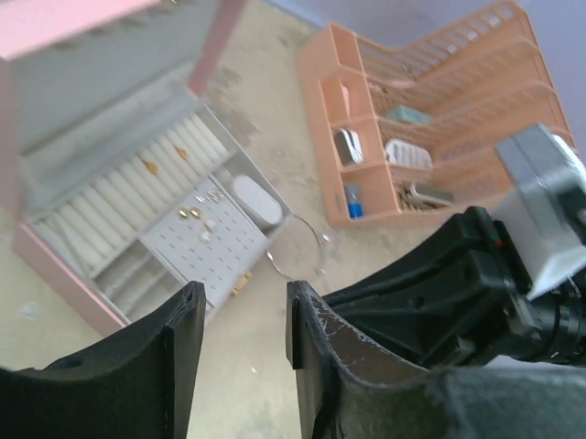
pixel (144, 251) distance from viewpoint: 350 mm.
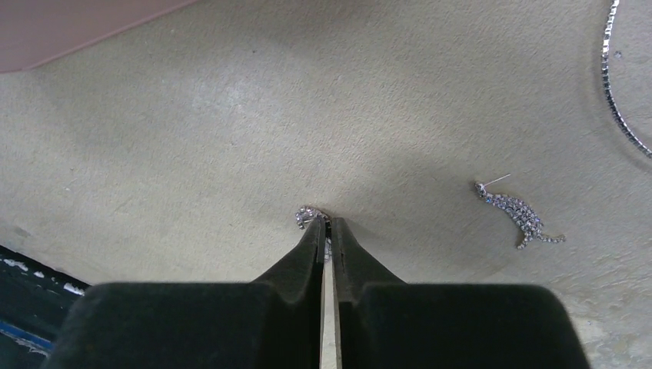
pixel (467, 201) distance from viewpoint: 140 mm.
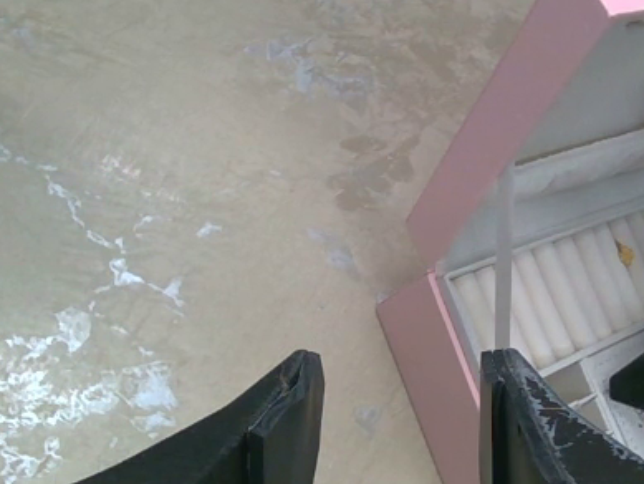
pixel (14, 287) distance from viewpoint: 367 mm.
